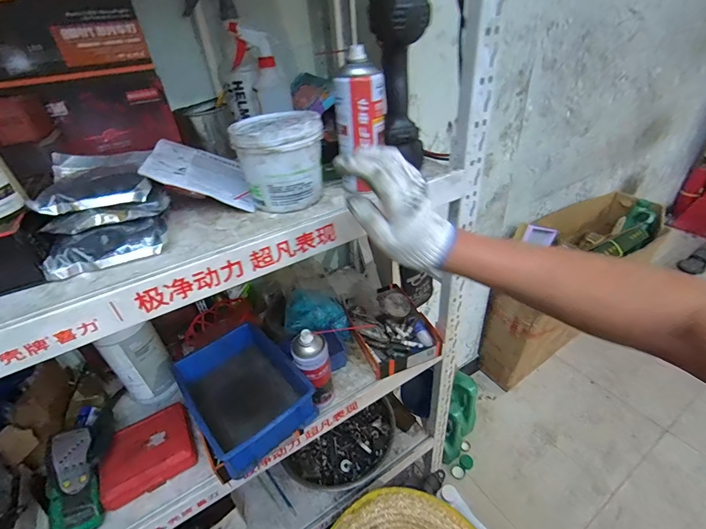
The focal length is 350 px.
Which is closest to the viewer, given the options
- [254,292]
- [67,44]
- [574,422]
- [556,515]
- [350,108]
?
[350,108]

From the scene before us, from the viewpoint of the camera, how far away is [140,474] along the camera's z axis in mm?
577

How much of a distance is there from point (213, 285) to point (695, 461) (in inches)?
76.49

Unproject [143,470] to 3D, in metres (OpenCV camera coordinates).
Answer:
(-0.341, 0.337, 0.568)

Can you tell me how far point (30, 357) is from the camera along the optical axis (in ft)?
1.165

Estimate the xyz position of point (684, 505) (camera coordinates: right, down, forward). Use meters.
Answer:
(1.212, 0.881, 1.273)

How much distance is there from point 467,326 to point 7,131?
1.581 m

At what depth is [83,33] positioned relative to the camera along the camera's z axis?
53.5cm

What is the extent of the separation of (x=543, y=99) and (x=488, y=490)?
1503 millimetres

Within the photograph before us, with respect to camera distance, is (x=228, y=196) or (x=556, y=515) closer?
(x=228, y=196)

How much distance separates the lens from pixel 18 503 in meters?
0.545

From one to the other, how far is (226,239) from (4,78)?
44.0cm

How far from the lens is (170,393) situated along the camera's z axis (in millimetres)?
738

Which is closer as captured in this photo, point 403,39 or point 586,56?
point 403,39

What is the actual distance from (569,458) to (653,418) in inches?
19.56

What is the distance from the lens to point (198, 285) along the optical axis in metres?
0.412

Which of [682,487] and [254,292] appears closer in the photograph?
[254,292]

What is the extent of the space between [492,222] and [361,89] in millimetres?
965

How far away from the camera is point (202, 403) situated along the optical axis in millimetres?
666

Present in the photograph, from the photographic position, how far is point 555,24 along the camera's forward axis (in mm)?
1117

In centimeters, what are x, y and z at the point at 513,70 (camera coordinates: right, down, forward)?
(44.2, -53.4, 95.8)

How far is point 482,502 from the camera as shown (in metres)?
1.312

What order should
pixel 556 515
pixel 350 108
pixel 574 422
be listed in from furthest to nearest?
pixel 574 422 → pixel 556 515 → pixel 350 108
